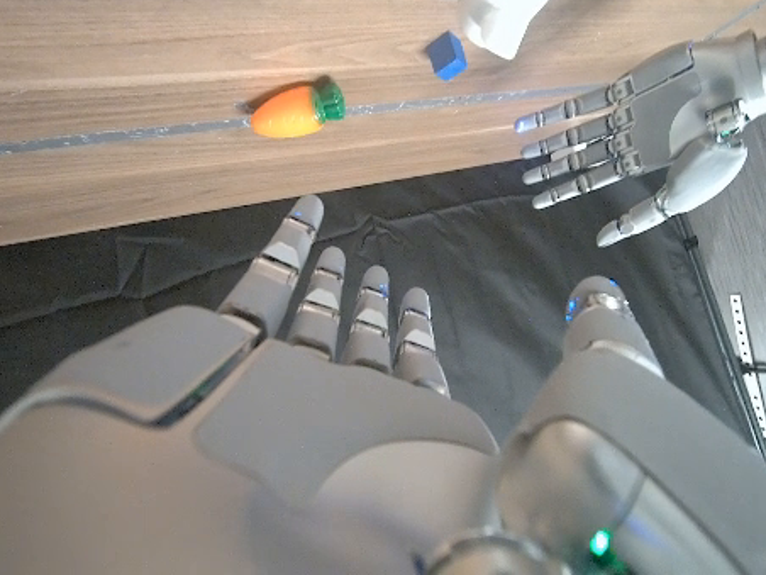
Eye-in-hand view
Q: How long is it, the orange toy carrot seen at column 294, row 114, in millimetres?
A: Estimated 90 millimetres.
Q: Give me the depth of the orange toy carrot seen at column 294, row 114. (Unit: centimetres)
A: 35.0 centimetres from the camera.
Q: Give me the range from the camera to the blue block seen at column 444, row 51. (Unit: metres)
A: I'd say 0.364 metres.
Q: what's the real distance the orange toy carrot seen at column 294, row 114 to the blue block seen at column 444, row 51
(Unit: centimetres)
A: Roughly 15.6 centimetres in a straight line.
